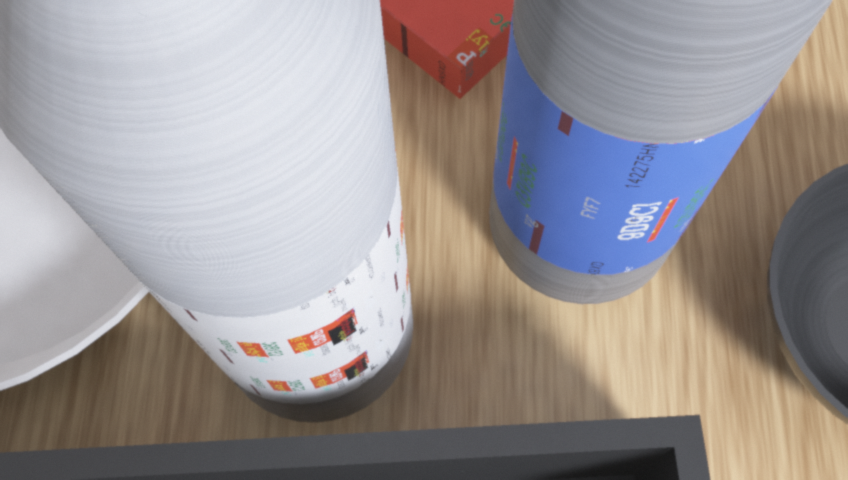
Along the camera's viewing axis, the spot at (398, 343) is 366 mm out.
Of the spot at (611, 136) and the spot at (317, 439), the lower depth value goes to the spot at (611, 136).
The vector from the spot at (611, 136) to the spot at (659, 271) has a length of 163 mm.
